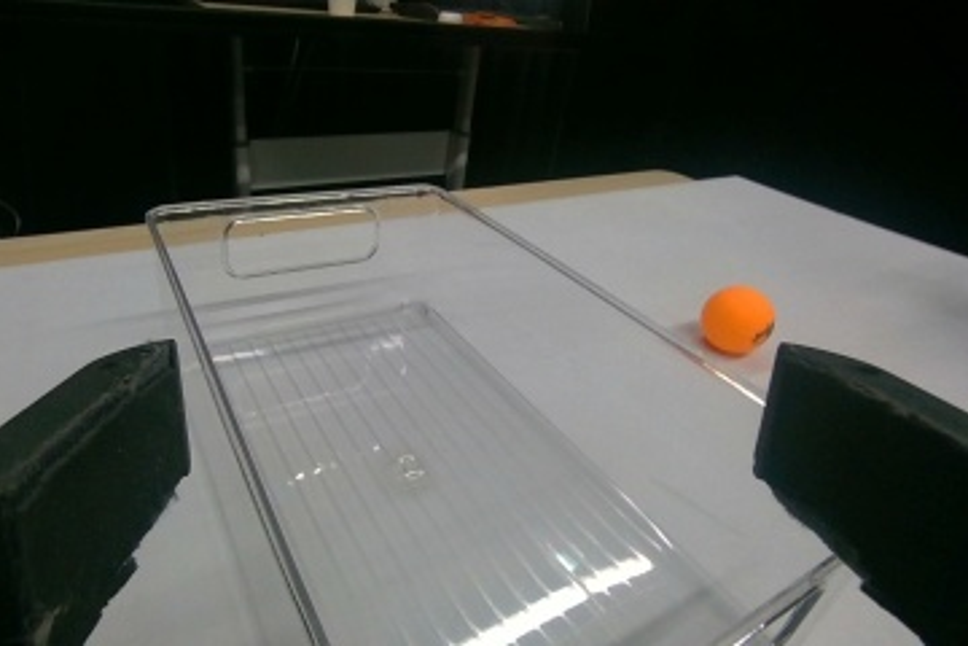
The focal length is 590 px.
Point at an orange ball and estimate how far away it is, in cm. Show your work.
Position in the image: (738, 313)
Opposite edges: (736, 286), (736, 353)
Span in pixels = 353 − 286 = 67 px
True span ≈ 4.1 cm
Depth = focal length × true span / span in pixels = 590 × 4.1 / 67 = 36.1 cm
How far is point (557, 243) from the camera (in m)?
0.498
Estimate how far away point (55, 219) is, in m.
1.398
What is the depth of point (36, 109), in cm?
126.8
